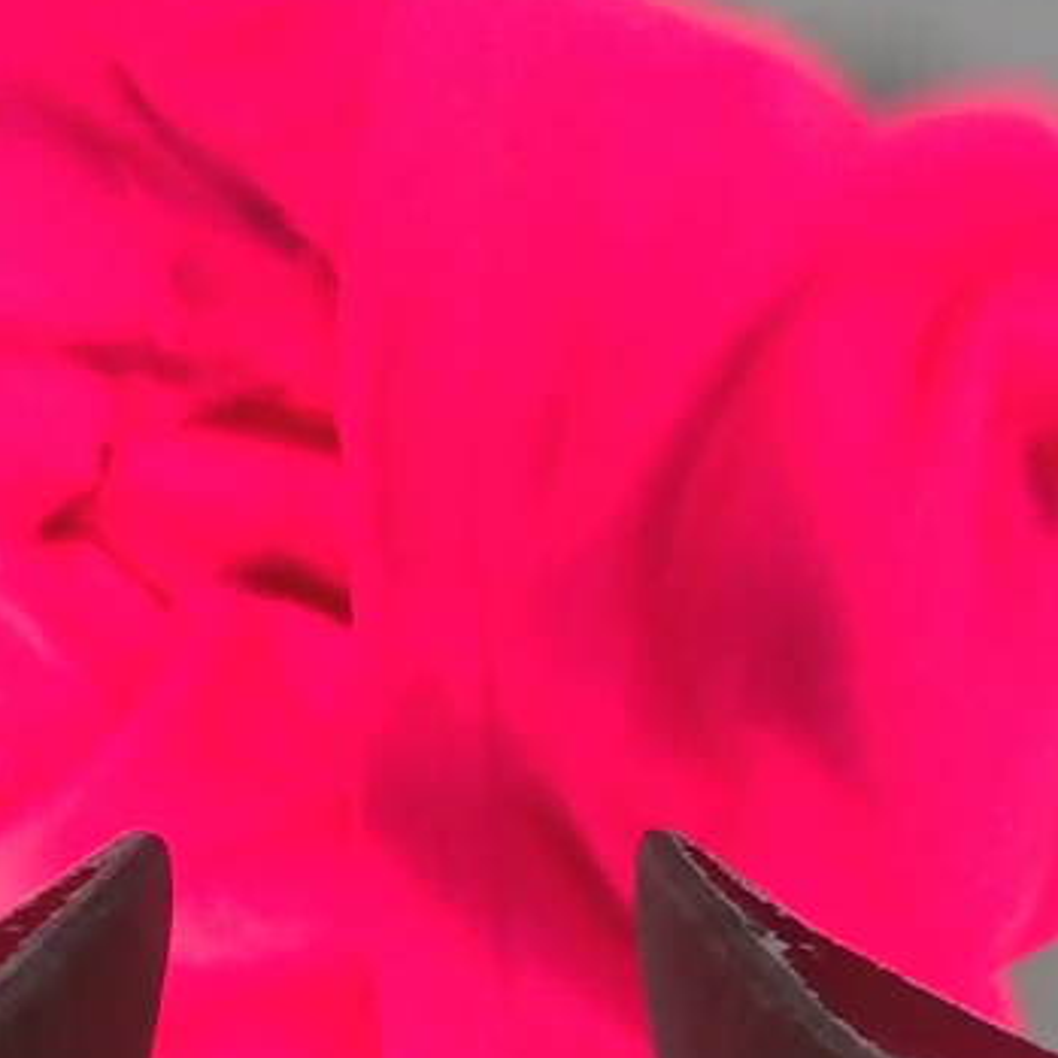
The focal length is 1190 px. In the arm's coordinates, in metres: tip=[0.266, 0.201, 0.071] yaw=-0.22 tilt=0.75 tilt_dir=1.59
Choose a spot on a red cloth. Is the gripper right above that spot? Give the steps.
Red cloth: at (401, 435)
Where the gripper would land: (461, 781)
Gap right in the image ≈ -0.009 m
Gap up in the image ≈ 0.054 m
Image right, in the arm's axes = (cos(yaw), sin(yaw)) = (cos(-0.22), sin(-0.22)) = (0.976, -0.218)
Image up, in the arm's axes = (-sin(yaw), cos(yaw)) = (0.218, 0.976)
Move = gap right × image right + gap up × image up = -0.009 × (0.976, -0.218) + 0.054 × (0.218, 0.976) = (0.003, 0.055) m
New position = tip + move = (0.266, 0.201) + (0.003, 0.055) = (0.269, 0.256) m
Length of the move = √(0.003² + 0.055²) = 0.055 m
Lined up (within 0.02 m)? 0.055 ≥ 0.02, so no
